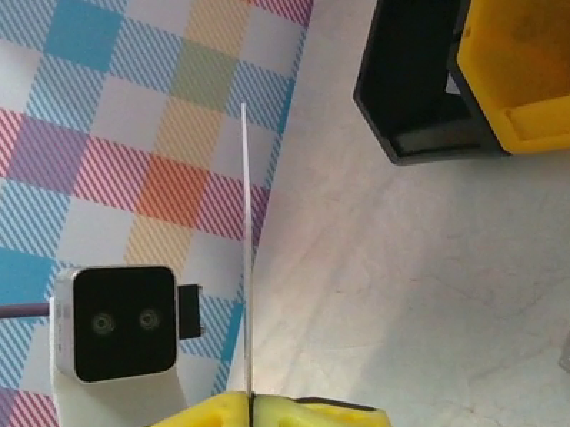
The distance from the camera to the black bin at column 420, row 84 comes out to 449 millimeters.
Looking at pixel column 227, row 83 and pixel column 97, row 273, the camera sits closer to pixel column 97, row 273.
The actual distance between the black bin at column 420, row 84 and pixel column 77, row 99 is close to 484 millimeters.
The real-world distance between pixel column 97, row 273 and pixel column 77, row 127 is approximately 595 millimeters.
For pixel column 350, row 154 versus pixel column 77, row 127, the deeper object is pixel column 77, row 127.
In this image, the depth of pixel column 29, row 117 is roughly 712 millimeters.
